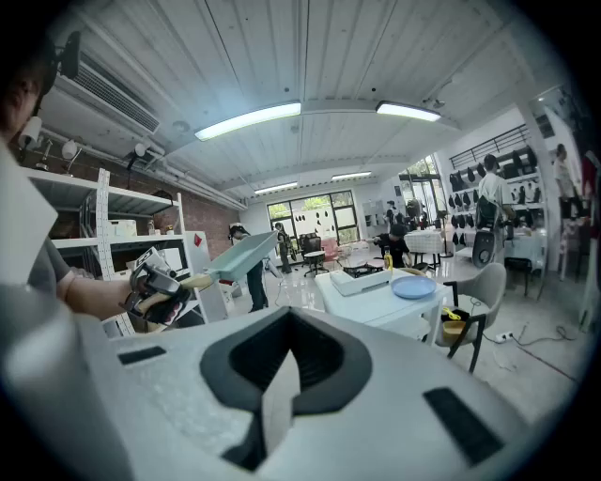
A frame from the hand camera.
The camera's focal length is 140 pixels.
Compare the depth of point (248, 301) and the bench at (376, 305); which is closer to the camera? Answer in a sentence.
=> Between point (248, 301) and the bench at (376, 305), the one more in the foreground is the bench at (376, 305).
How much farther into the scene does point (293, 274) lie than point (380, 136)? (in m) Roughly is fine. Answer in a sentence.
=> From the viewpoint, point (293, 274) is farther than point (380, 136) by approximately 1.8 m.
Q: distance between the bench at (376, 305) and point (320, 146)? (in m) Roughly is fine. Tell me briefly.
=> Straight-line distance, the bench at (376, 305) to point (320, 146): 3.3 m.
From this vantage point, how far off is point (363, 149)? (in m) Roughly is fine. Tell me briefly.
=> Point (363, 149) is at a depth of 3.1 m.
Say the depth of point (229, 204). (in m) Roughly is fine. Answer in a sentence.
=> Seen from the camera, point (229, 204) lies at a depth of 4.3 m.
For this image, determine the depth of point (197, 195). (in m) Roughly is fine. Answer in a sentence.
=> From where the picture was taken, point (197, 195) is about 3.0 m away.
